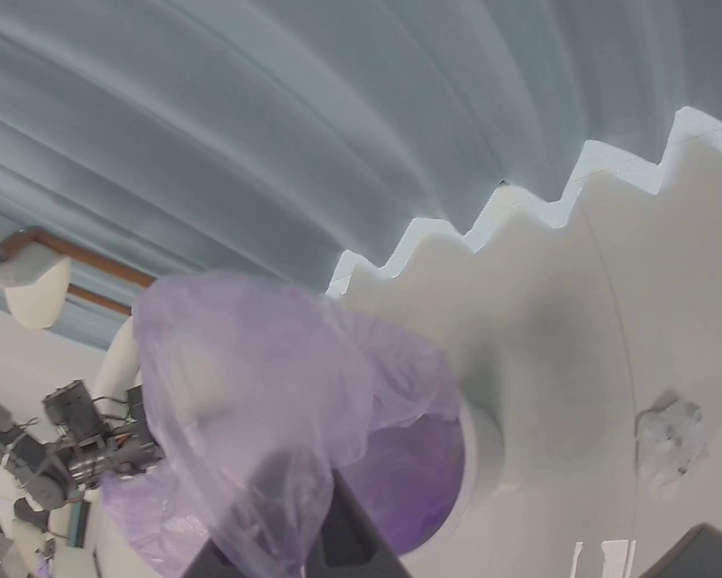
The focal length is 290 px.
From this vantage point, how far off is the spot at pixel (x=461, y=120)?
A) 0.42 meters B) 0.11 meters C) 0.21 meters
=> A
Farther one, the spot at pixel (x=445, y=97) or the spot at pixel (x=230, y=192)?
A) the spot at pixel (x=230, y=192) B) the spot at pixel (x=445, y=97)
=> A
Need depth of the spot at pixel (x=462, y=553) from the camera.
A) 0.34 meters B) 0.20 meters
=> A
